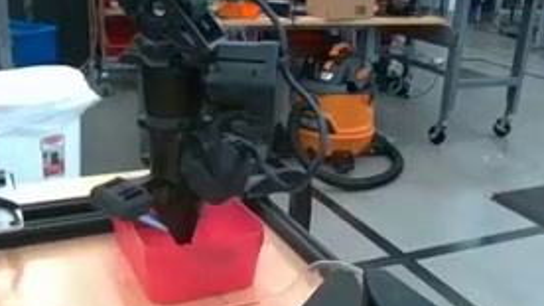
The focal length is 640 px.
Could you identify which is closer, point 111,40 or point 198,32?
point 198,32

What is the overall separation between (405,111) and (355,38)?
3.412ft

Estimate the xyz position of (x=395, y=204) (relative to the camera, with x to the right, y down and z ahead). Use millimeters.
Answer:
(574, 240, 2909)

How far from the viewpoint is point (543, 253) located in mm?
2523

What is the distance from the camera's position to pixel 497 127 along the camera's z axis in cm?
399.3

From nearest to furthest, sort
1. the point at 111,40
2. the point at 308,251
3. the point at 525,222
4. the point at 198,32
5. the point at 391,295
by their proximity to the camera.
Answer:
the point at 391,295 < the point at 198,32 < the point at 308,251 < the point at 525,222 < the point at 111,40

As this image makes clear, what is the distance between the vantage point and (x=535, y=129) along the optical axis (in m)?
4.13

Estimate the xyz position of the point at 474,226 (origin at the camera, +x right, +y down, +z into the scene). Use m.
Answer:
(0.887, 0.321, 2.726)

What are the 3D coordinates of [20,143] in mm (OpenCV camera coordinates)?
(-869, -32, 2227)

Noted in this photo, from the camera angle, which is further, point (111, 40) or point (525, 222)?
point (111, 40)

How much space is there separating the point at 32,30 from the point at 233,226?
302.4 centimetres

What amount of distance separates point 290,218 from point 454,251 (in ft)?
6.20

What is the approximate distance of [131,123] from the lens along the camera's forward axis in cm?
350.2

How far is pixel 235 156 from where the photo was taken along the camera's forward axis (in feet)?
1.93

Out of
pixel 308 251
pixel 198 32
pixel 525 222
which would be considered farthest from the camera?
pixel 525 222

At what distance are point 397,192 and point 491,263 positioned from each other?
707mm

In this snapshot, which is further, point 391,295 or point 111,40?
point 111,40

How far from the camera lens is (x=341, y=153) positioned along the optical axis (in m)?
3.26

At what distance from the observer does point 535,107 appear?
466.1 cm

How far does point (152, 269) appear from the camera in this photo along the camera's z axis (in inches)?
23.60

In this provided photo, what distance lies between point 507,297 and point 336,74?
1.49m

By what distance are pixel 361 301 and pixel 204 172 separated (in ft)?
1.66

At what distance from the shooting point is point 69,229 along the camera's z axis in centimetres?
73.2
